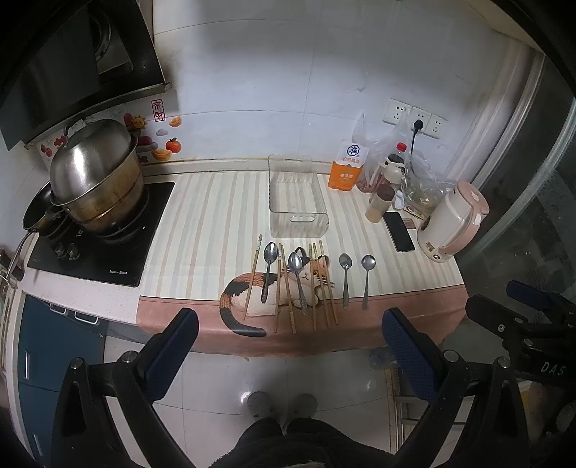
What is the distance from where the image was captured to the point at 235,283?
51.7 cm

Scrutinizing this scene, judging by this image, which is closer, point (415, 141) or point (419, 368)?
point (419, 368)

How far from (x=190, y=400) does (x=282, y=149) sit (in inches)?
50.79

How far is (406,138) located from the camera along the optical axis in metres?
0.59

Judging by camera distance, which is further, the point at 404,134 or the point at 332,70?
the point at 404,134

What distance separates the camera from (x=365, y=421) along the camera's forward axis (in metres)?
0.90

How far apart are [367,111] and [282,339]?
2.314 feet

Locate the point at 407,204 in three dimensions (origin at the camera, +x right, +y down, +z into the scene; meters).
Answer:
(0.444, -0.148, 0.737)

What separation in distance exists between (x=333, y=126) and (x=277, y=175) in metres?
0.26

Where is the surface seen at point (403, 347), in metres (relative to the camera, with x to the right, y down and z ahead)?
(0.055, 0.050, 0.087)

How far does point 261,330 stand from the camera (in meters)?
0.46

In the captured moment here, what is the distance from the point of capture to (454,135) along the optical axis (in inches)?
24.01

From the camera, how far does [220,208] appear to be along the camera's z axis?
2.123ft

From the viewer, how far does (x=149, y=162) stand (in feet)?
2.24

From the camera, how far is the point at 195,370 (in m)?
1.00

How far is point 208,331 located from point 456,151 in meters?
1.08

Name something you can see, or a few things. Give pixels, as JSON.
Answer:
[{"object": "clear plastic bin", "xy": [297, 198]}, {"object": "steel pot", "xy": [95, 180]}]
